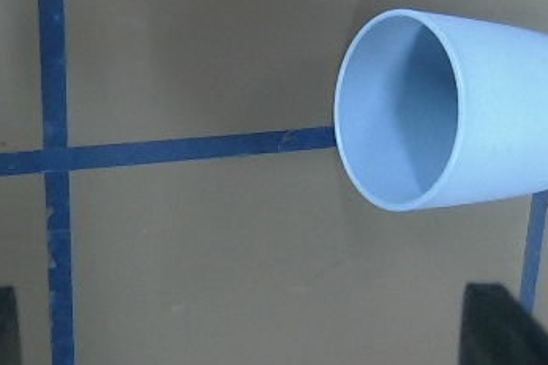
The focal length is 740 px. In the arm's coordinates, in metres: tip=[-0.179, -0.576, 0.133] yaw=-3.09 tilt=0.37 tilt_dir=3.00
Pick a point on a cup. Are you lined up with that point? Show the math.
Cup: at (461, 111)
Where the gripper would land: (84, 127)
Gap right in the picture ≈ 0.114 m
Gap up in the picture ≈ 0.015 m
Picture right, in the arm's axes = (cos(yaw), sin(yaw)) = (cos(-3.09), sin(-3.09)) = (-0.999, -0.052)
Picture up, in the arm's axes = (-sin(yaw), cos(yaw)) = (0.052, -0.999)
Move = gap right * picture right + gap up * picture up = 0.114 * (-0.999, -0.052) + 0.015 * (0.052, -0.999) = (-0.113, -0.021) m
New position = tip + move = (-0.179, -0.576) + (-0.113, -0.021) = (-0.292, -0.597) m
Distance to move = sqrt((-0.113)^2 + (-0.021)^2) = 0.115 m
Lined up (within 0.02 m)? 0.115 >= 0.02, so no
